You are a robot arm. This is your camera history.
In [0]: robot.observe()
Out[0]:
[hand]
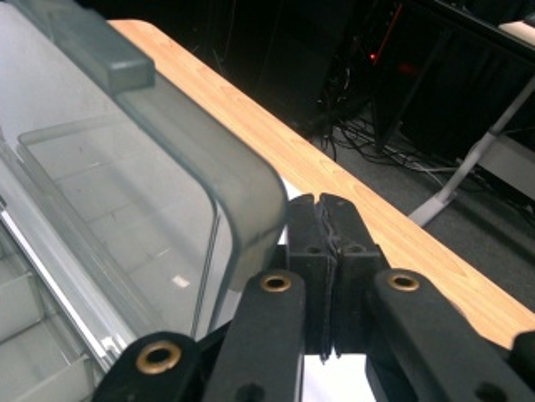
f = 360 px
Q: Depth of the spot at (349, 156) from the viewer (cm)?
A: 166cm
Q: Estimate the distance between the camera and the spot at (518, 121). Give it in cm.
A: 139cm
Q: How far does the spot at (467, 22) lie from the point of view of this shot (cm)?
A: 78cm
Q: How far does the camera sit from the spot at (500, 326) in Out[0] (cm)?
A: 30cm
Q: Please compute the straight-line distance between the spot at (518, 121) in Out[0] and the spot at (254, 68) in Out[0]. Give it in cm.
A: 108cm
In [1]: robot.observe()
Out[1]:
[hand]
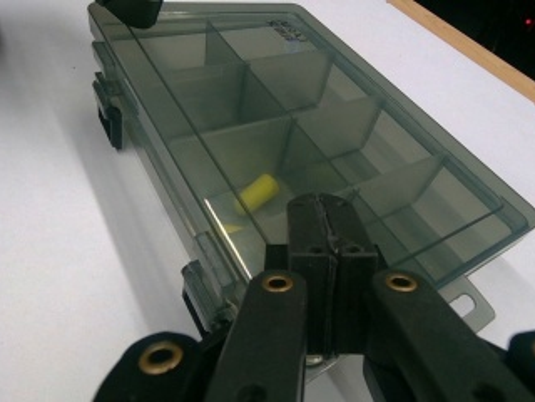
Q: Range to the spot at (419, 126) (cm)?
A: 19cm
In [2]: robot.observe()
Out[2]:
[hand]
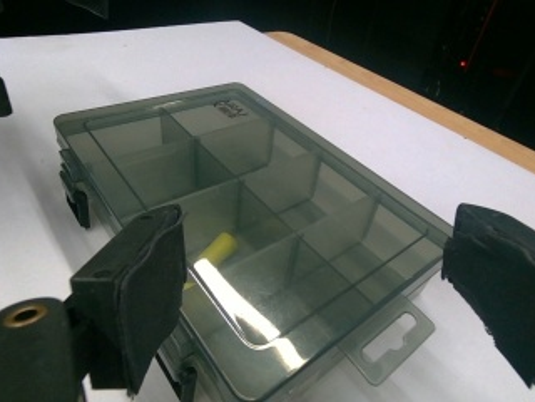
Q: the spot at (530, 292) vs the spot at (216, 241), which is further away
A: the spot at (216, 241)
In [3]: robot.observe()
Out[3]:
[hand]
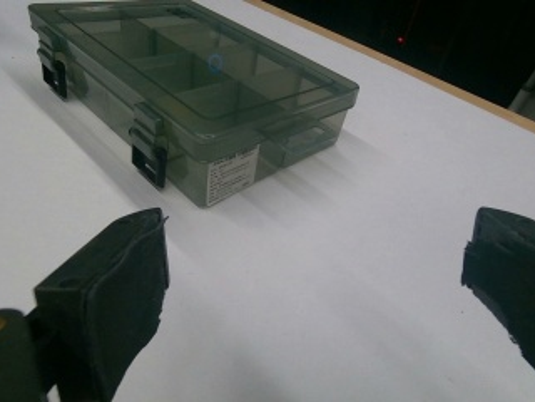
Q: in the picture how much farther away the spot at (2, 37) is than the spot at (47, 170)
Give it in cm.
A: 12cm
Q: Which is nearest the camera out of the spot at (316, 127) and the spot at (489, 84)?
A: the spot at (316, 127)
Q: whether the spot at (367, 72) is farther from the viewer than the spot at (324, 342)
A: yes
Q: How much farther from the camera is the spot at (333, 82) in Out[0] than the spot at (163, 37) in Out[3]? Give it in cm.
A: 129cm
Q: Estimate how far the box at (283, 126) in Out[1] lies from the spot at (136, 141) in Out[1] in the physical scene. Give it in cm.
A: 7cm
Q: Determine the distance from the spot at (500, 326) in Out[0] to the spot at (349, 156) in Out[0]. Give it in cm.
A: 141cm
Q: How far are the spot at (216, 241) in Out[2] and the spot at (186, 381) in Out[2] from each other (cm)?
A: 8cm
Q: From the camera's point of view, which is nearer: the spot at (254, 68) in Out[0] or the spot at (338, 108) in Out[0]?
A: the spot at (254, 68) in Out[0]
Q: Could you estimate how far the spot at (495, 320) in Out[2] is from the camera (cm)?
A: 8cm
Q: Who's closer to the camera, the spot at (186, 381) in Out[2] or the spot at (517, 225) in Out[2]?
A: the spot at (517, 225) in Out[2]
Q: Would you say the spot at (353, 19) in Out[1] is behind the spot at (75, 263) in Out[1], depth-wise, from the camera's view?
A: yes
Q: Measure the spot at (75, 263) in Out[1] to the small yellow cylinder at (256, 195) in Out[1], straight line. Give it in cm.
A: 8cm
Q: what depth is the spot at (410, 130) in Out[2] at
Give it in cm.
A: 36cm
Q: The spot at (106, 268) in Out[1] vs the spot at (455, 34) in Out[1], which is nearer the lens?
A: the spot at (106, 268) in Out[1]
